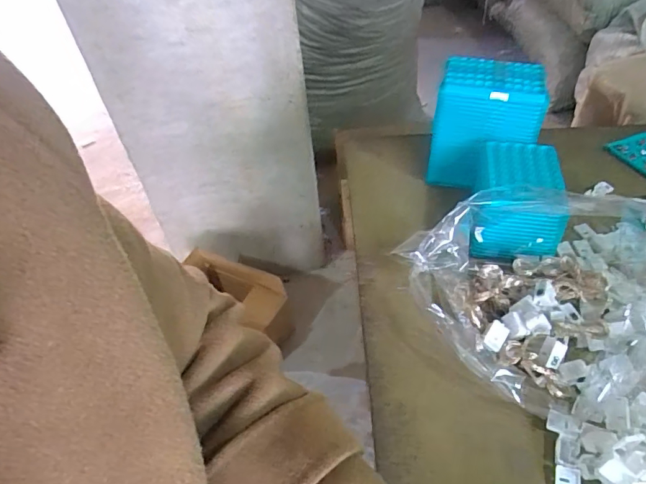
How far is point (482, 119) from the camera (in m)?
0.553
